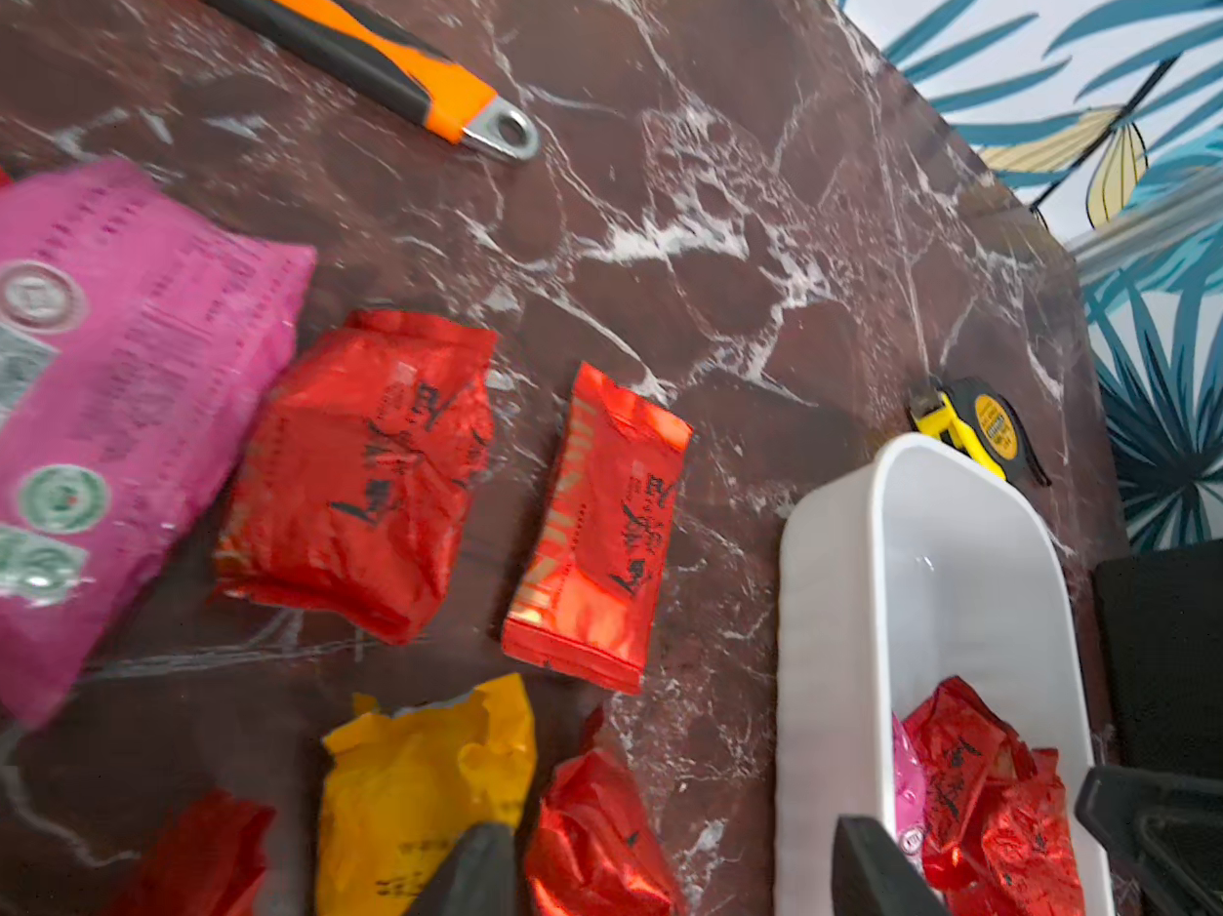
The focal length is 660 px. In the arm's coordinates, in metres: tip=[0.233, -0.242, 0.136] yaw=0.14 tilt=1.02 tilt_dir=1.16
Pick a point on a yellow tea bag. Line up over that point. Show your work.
Yellow tea bag: at (434, 772)
Going straight down, the gripper lands at: (434, 798)
Offset right in the image ~ 0.001 m
Offset up in the image ~ 0.006 m
Image right, in the arm's axes = (cos(yaw), sin(yaw)) = (cos(0.14), sin(0.14)) = (0.990, 0.140)
Image up, in the arm's axes = (-sin(yaw), cos(yaw)) = (-0.140, 0.990)
Move = offset right * image right + offset up * image up = 0.001 * (0.990, 0.140) + 0.006 * (-0.140, 0.990) = (0.000, 0.006) m
Target = tip + move = (0.233, -0.242) + (0.000, 0.006) = (0.233, -0.236) m
Distance to move = sqrt(0.000**2 + 0.006**2) = 0.006 m
Lined up already (within 0.02 m)? 0.006 < 0.02, so yes
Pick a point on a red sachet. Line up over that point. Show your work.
Red sachet: at (350, 503)
Going straight down, the gripper lands at: (434, 798)
Offset right in the image ~ -0.027 m
Offset up in the image ~ 0.064 m
Image right, in the arm's axes = (cos(yaw), sin(yaw)) = (cos(0.14), sin(0.14)) = (0.990, 0.140)
Image up, in the arm's axes = (-sin(yaw), cos(yaw)) = (-0.140, 0.990)
Move = offset right * image right + offset up * image up = -0.027 * (0.990, 0.140) + 0.064 * (-0.140, 0.990) = (-0.036, 0.060) m
Target = tip + move = (0.233, -0.242) + (-0.036, 0.060) = (0.197, -0.182) m
Distance to move = sqrt((-0.036)**2 + 0.060**2) = 0.070 m
Lined up already (within 0.02 m)? 0.070 >= 0.02, so no
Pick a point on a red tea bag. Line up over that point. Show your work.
Red tea bag: at (604, 889)
Going straight down, the gripper lands at: (434, 798)
Offset right in the image ~ 0.045 m
Offset up in the image ~ -0.023 m
Image right, in the arm's axes = (cos(yaw), sin(yaw)) = (cos(0.14), sin(0.14)) = (0.990, 0.140)
Image up, in the arm's axes = (-sin(yaw), cos(yaw)) = (-0.140, 0.990)
Move = offset right * image right + offset up * image up = 0.045 * (0.990, 0.140) + (-0.023) * (-0.140, 0.990) = (0.048, -0.016) m
Target = tip + move = (0.233, -0.242) + (0.048, -0.016) = (0.281, -0.258) m
Distance to move = sqrt(0.048**2 + (-0.016)**2) = 0.051 m
Lined up already (within 0.02 m)? 0.051 >= 0.02, so no
